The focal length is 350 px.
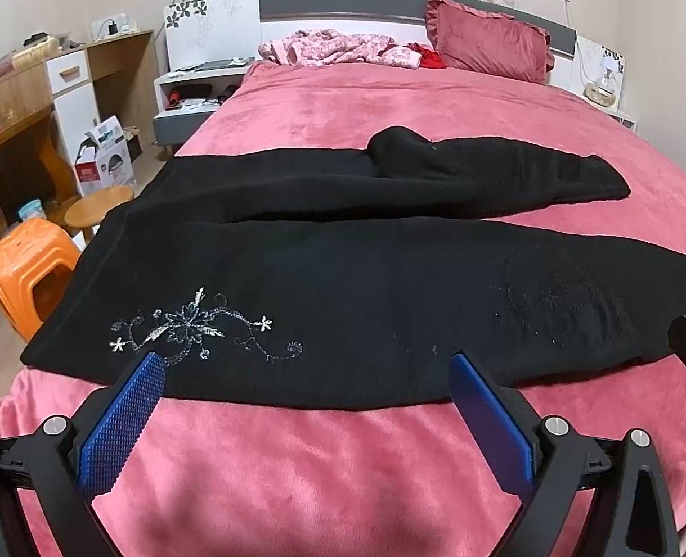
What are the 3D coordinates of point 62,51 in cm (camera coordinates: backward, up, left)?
(-79.1, 87.3, 106.5)

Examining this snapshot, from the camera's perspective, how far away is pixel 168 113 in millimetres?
1398

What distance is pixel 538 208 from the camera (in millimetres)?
408

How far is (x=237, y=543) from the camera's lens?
148 millimetres

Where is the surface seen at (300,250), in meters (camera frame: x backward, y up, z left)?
(-0.316, 0.025, 0.038)

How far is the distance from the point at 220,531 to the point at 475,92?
1.20m

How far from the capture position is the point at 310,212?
343mm

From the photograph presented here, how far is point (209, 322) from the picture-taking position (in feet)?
0.83

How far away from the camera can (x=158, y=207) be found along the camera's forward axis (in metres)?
0.35

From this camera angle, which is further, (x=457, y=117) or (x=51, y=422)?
(x=457, y=117)

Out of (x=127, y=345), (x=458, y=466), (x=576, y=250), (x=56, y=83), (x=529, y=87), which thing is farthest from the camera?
(x=529, y=87)

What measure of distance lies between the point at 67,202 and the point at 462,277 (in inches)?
55.22

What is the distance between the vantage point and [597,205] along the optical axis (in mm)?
439

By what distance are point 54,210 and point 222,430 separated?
1319mm

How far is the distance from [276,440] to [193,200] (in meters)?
0.26

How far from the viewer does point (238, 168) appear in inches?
17.30

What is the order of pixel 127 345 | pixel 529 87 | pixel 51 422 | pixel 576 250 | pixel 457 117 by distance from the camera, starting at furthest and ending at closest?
pixel 529 87 > pixel 457 117 > pixel 576 250 > pixel 127 345 > pixel 51 422

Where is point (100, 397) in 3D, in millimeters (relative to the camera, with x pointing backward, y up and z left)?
(-74, -34, 65)

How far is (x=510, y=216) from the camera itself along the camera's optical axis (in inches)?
15.38

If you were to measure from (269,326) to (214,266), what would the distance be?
0.278ft

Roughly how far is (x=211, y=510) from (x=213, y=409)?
0.236 feet

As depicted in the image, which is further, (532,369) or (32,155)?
(32,155)

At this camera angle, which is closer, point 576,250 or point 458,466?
point 458,466
